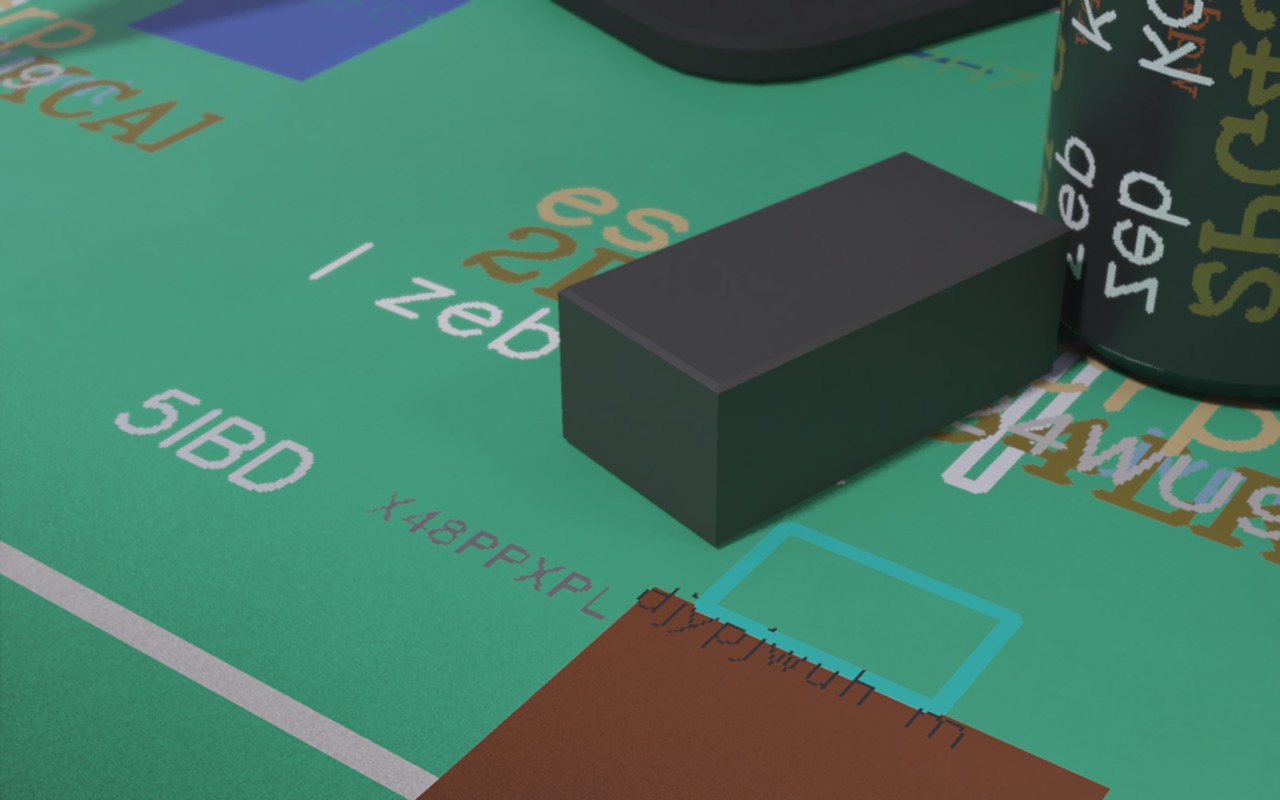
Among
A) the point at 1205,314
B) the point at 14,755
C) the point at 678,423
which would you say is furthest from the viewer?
the point at 1205,314

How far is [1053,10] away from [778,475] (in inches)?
7.67

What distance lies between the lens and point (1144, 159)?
264 millimetres

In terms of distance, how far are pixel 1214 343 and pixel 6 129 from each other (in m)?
0.226

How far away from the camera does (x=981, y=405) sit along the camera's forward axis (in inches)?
10.94

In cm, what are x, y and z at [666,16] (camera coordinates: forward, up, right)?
(38.1, 7.7, 0.5)

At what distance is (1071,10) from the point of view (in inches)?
10.66

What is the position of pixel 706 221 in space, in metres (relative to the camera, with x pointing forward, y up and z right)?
(0.329, 0.031, 0.011)

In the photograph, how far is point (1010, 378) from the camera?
280 millimetres

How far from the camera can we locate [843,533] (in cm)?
25.5

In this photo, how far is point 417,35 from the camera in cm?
40.0

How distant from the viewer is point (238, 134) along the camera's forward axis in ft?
1.180

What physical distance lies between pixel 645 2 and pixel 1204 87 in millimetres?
158

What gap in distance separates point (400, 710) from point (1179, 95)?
131 mm

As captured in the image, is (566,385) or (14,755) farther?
(566,385)

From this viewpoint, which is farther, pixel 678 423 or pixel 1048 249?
pixel 1048 249

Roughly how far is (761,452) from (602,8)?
17.2 centimetres

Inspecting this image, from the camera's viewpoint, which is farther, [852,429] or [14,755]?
[852,429]

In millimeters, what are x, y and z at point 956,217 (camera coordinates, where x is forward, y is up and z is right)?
(275, 26, 46)

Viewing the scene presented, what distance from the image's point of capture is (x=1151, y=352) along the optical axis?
277mm

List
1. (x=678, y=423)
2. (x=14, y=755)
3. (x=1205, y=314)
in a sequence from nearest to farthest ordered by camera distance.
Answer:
(x=14, y=755) < (x=678, y=423) < (x=1205, y=314)

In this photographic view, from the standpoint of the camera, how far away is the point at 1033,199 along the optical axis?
33.5cm

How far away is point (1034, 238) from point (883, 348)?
0.102 ft
